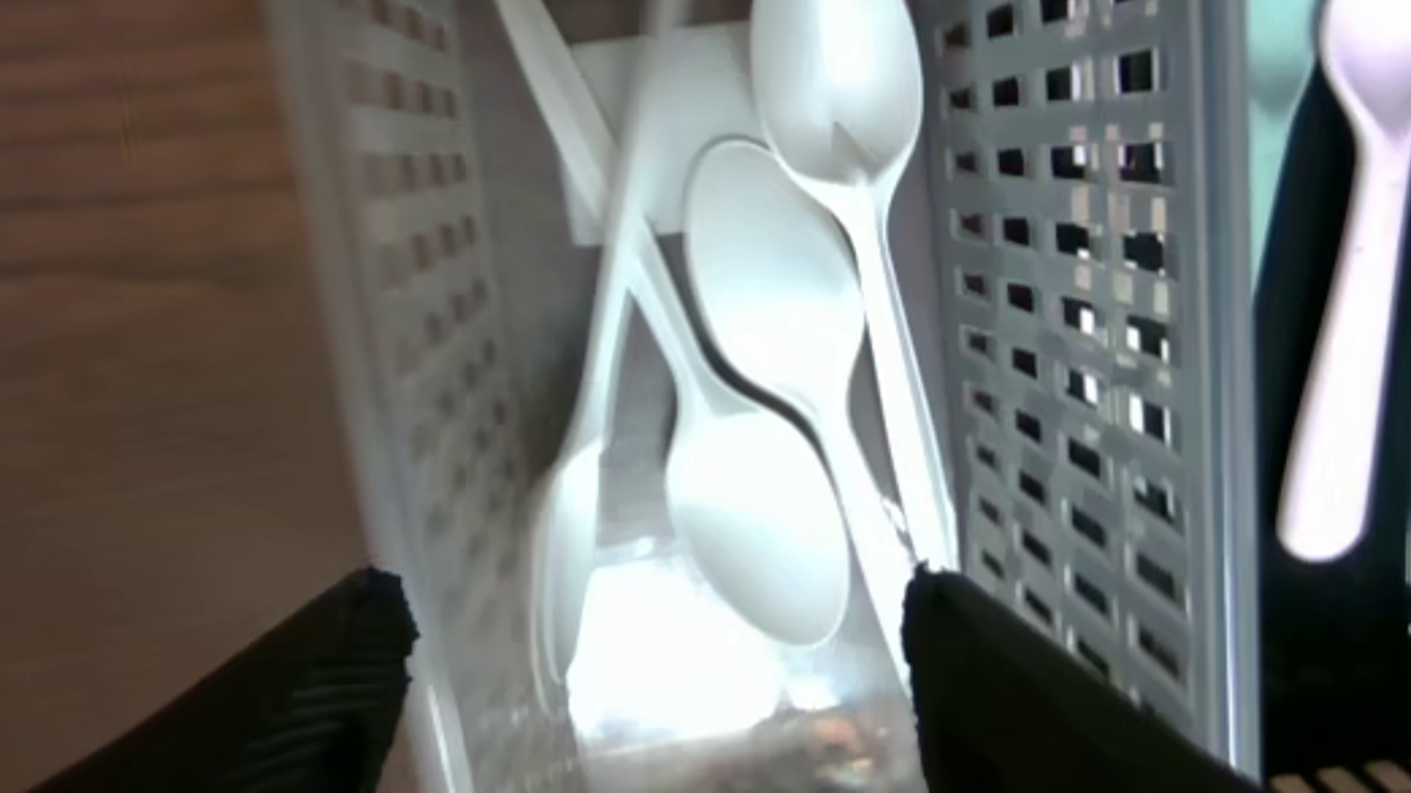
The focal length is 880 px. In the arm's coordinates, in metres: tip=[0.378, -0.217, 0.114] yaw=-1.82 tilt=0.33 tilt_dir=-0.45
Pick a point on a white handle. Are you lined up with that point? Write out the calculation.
White handle: at (1328, 483)
Going straight down, the gripper lands at: (609, 384)
Offset right in the image ≈ 0.174 m
Offset up in the image ≈ -0.023 m
Image right, in the arm's axes = (cos(yaw), sin(yaw)) = (cos(-1.82), sin(-1.82)) = (-0.247, -0.969)
Image up, in the arm's axes = (-sin(yaw), cos(yaw)) = (0.969, -0.247)
Move = offset right · image right + offset up · image up = 0.174 · (-0.247, -0.969) + (-0.023) · (0.969, -0.247) = (-0.065, -0.163) m
Goal = tip + move = (0.378, -0.217) + (-0.065, -0.163) = (0.313, -0.380) m
Distance to move = √((-0.065)² + (-0.163)²) = 0.175 m
Lined up (within 0.02 m)? 0.175 ≥ 0.02, so no
